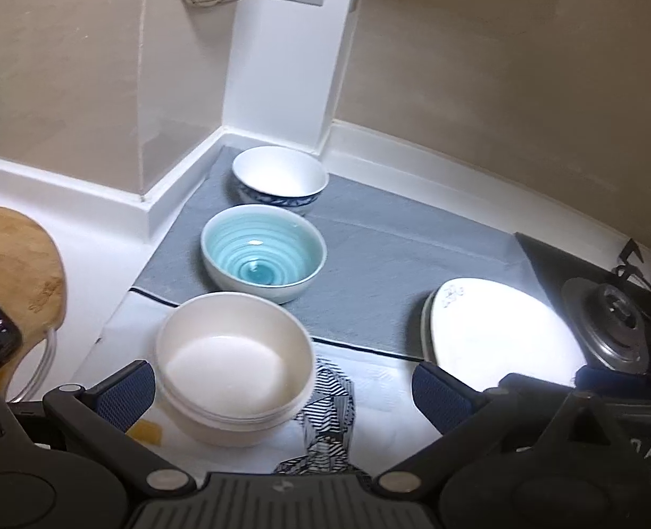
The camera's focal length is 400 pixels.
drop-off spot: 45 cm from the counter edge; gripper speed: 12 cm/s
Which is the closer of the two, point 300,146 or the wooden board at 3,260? The wooden board at 3,260
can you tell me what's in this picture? a gripper's view of a kitchen counter corner with a few bowls and plates on a grey mat, part of a wooden board on the left and a stove burner on the right.
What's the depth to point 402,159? 25.8 inches
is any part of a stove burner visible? yes, on the right
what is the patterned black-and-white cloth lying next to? it's next to the plain cream-white bowl at the front.
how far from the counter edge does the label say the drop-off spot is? 45 cm
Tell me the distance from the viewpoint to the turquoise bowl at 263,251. 16.6 inches
